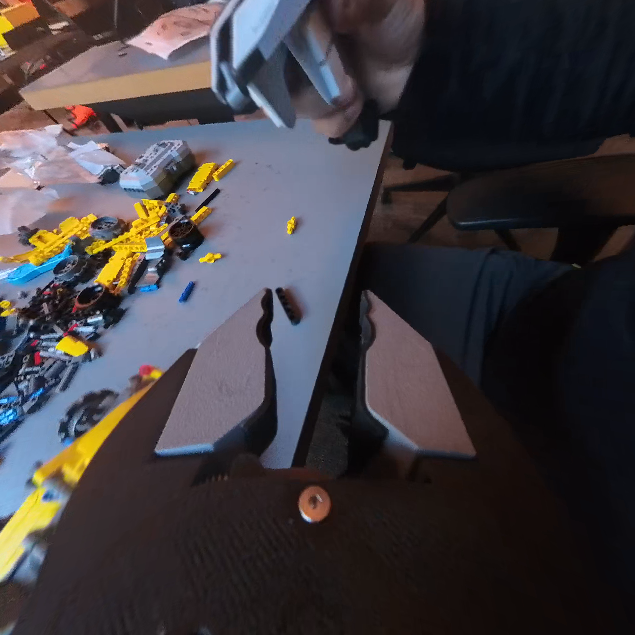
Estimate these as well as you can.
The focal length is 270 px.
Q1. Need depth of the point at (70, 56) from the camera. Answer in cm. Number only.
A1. 144.4

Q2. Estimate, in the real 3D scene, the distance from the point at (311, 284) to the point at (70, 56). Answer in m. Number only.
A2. 2.264

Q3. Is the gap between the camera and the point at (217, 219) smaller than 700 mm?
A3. Yes.

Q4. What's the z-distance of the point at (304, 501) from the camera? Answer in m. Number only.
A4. 0.051

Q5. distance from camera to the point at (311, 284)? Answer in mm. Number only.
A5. 241

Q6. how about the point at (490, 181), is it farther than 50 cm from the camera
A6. No.

